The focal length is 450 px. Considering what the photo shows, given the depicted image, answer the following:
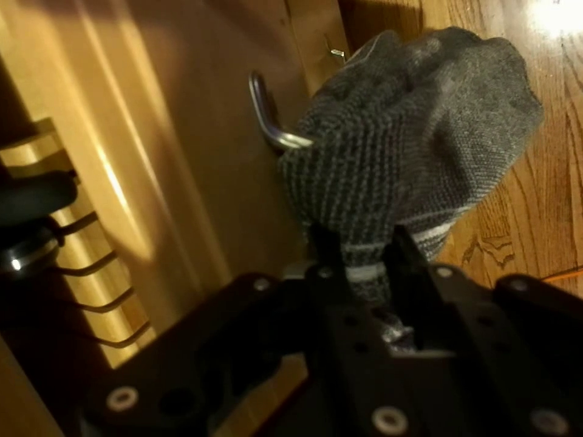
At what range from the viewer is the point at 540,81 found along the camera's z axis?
90.4 cm

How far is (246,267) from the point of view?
0.155 metres

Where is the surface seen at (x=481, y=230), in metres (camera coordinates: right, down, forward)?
(0.447, 0.029, 1.061)

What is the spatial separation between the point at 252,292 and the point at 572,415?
0.233ft

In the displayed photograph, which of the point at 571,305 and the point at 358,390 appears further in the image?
the point at 571,305

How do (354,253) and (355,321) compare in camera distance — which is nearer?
(355,321)

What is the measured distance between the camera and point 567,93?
89.6cm

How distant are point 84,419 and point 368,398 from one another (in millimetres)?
48

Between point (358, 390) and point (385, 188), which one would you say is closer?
point (358, 390)

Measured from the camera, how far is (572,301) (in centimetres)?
11.5

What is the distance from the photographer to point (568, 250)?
3.311 ft

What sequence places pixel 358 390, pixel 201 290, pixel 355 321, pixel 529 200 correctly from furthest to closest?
pixel 529 200 → pixel 201 290 → pixel 355 321 → pixel 358 390

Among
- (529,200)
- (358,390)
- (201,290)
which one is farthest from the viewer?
(529,200)

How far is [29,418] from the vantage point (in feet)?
0.639

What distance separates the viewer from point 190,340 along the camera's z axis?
9.7 centimetres

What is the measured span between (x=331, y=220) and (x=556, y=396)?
0.094m

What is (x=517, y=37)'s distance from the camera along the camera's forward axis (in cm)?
88.9

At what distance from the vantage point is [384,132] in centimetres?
15.3

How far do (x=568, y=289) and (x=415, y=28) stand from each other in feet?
2.248

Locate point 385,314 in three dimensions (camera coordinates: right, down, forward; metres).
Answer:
(0.034, 0.034, 0.159)

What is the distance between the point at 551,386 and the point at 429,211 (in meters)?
0.095

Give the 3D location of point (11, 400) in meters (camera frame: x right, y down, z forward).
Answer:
(-0.118, 0.077, 0.184)
